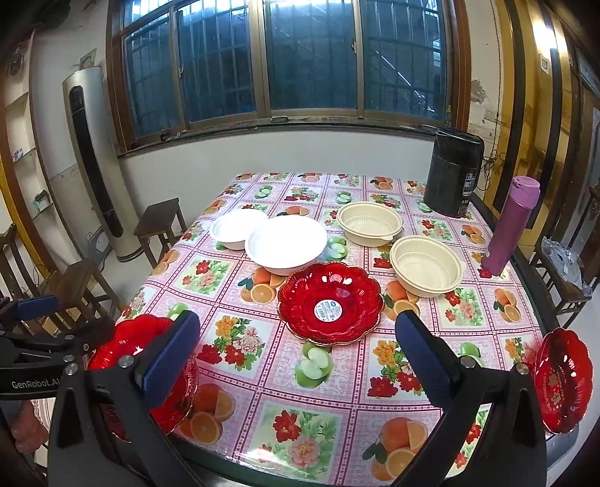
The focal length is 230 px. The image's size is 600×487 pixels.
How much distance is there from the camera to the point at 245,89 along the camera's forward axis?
1.325 m

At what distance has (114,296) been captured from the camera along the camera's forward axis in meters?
1.131

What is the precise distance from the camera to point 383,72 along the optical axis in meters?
1.081

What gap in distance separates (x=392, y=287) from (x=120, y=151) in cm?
226.0

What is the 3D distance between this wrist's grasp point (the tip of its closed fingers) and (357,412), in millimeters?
204

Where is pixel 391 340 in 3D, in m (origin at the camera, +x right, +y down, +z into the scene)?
(0.139, 0.138, 0.300)

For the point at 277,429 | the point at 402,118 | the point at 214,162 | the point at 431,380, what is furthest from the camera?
the point at 214,162

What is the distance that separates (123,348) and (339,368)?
329 millimetres

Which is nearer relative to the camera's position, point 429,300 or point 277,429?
point 277,429

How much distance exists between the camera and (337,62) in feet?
3.558

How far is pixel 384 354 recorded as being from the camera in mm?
283

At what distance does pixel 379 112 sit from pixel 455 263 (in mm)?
1263

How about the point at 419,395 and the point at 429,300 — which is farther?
the point at 429,300

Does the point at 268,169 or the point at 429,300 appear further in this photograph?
the point at 268,169

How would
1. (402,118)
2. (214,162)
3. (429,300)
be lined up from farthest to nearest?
(214,162) > (402,118) > (429,300)

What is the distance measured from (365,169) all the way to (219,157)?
0.980 metres

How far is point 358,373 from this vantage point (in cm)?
26.6

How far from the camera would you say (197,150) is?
1444 millimetres

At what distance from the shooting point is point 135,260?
5.506 ft

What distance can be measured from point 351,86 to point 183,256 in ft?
4.539

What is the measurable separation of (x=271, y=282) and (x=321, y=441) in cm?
28.0

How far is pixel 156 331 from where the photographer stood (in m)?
0.300

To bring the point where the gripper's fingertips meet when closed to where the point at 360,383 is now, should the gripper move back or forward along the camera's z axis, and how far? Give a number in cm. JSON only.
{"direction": "forward", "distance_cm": 12.5}

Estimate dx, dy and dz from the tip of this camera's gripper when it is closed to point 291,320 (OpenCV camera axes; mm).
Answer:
(-9, 71, 200)

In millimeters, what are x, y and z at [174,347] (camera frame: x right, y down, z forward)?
(-52, 43, 82)

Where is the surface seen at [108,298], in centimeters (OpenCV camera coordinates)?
(-125.6, 33.8, 112.2)

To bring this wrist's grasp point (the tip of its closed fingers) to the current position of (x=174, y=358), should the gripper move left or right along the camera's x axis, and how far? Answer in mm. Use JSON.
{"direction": "left", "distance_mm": 54}
